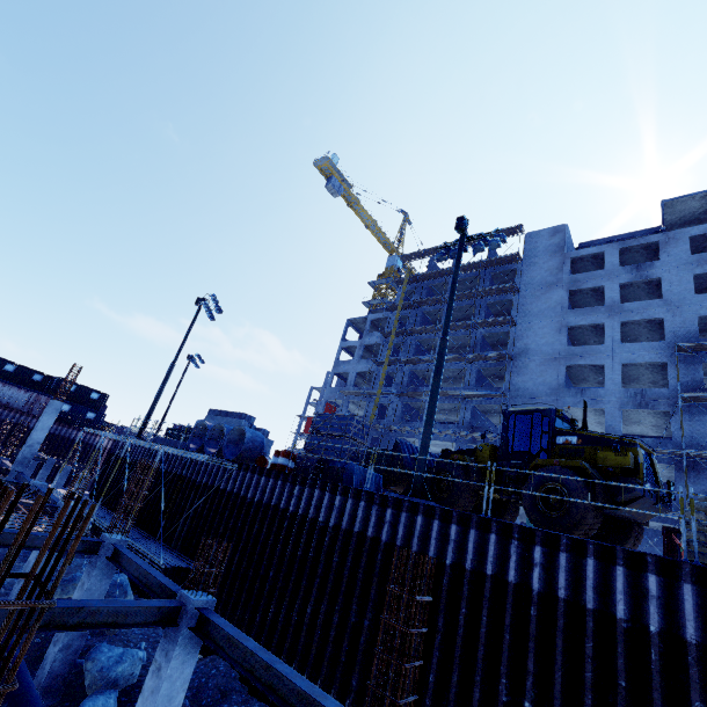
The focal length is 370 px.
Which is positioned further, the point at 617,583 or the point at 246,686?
the point at 246,686

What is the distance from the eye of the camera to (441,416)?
44778 millimetres

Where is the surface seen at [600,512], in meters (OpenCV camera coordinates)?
(6.69, 4.32, 9.96)

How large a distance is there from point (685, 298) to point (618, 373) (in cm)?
793

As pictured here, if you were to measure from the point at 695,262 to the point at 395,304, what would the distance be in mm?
28158

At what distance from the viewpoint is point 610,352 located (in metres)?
31.4

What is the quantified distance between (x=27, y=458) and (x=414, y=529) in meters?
22.8

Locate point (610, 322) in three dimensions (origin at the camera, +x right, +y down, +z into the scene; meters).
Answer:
(22.45, -2.63, 32.52)

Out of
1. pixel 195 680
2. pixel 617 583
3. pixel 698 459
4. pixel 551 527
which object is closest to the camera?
pixel 617 583

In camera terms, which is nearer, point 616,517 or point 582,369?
point 616,517

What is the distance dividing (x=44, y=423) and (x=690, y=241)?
51.3 metres

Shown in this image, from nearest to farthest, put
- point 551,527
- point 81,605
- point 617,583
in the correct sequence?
point 81,605
point 617,583
point 551,527

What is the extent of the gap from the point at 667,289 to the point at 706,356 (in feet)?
21.9

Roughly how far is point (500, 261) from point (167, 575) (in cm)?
4064

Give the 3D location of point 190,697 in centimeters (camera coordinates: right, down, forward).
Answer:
(-464, 982, 1041)

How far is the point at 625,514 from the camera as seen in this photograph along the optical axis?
1007 cm

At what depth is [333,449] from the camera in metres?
14.4

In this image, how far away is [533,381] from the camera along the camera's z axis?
34.1 m

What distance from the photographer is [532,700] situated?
7.19m

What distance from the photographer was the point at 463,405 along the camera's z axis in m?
37.2

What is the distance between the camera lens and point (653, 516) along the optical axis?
10.4 metres

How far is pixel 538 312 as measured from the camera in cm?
3700

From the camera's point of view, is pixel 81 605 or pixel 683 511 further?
pixel 683 511
